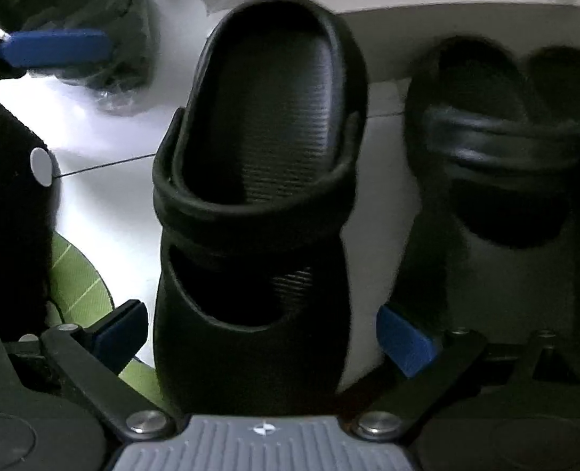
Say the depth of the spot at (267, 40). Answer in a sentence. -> The image puts the spot at (267, 40) at a depth of 7.6 inches.
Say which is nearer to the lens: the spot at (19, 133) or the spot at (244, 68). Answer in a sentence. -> Of the spot at (244, 68) and the spot at (19, 133), the one nearer the lens is the spot at (244, 68).
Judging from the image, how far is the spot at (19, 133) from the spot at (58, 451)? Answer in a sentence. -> Measured in 3D, the distance from the spot at (19, 133) to the spot at (58, 451) is 12.2 inches.
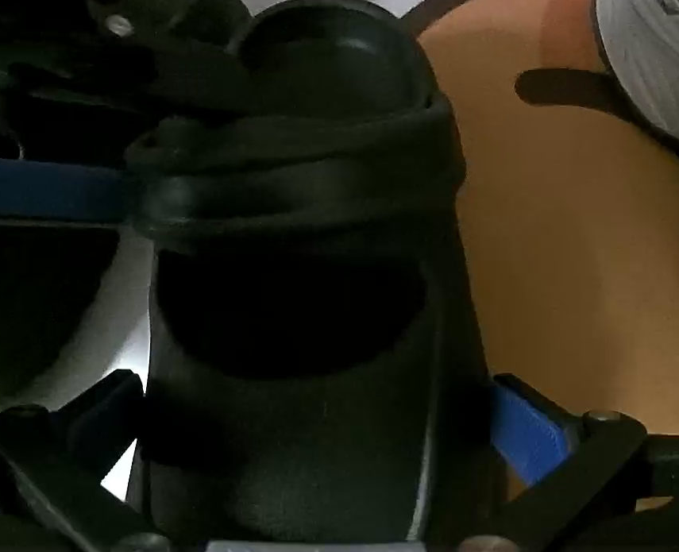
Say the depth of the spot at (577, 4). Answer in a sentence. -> The image puts the spot at (577, 4) at a depth of 10.0 inches.
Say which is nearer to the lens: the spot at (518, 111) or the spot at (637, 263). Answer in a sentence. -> Of the spot at (637, 263) and the spot at (518, 111), the one nearer the lens is the spot at (637, 263).
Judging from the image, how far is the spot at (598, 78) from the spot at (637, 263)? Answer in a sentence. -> Measured in 3D, the distance from the spot at (598, 78) to the spot at (637, 263) is 3.5 inches.
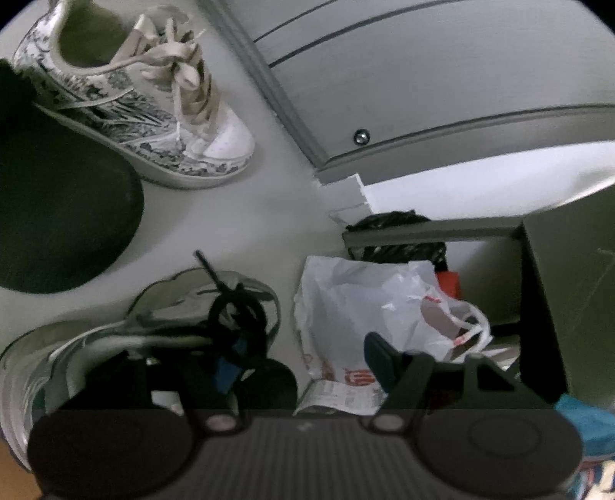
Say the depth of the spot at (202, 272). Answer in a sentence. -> The image puts the spot at (202, 272) at a depth of 10.1 inches.
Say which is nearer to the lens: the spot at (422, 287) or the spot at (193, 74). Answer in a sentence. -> Of the spot at (193, 74) and the spot at (422, 287), the one nearer the lens is the spot at (193, 74).
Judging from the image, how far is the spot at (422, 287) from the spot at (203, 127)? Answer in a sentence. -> Measured in 3D, the distance from the spot at (422, 287) to the spot at (203, 127) is 12.5 inches.
